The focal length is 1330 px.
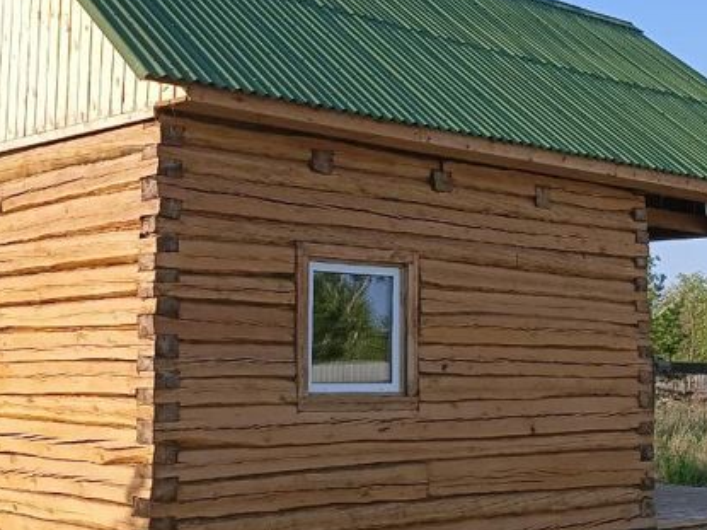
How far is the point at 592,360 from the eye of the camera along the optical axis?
1215 cm

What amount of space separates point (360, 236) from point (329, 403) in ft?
4.23

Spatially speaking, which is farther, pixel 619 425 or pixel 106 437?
pixel 619 425

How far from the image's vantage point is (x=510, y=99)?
1153 centimetres

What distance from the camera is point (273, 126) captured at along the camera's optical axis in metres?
9.63

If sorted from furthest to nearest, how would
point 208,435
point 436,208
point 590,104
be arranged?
point 590,104, point 436,208, point 208,435

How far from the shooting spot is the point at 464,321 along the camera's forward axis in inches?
430

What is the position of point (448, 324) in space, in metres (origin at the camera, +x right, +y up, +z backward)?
(0.77, -0.48, -10.80)

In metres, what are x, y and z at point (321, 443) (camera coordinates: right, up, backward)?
(-0.24, -1.32, -9.85)

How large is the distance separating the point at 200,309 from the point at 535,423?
12.1 feet

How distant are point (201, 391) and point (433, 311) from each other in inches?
91.3

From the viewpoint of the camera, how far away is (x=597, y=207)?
40.2 feet

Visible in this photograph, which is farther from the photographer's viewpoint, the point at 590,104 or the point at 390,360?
the point at 590,104

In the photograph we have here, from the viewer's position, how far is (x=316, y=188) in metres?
9.91

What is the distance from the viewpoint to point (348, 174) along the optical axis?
10133 mm

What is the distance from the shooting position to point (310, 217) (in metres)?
9.85

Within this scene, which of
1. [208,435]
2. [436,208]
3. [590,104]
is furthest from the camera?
[590,104]

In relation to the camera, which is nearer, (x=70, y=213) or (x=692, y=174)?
(x=70, y=213)

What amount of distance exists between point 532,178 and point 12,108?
4446 millimetres

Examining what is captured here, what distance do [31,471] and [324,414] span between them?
2.30m

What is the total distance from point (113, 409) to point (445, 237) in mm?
3112

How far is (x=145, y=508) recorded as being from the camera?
886 centimetres

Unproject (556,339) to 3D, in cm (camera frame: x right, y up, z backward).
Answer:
(178, -66, -1180)
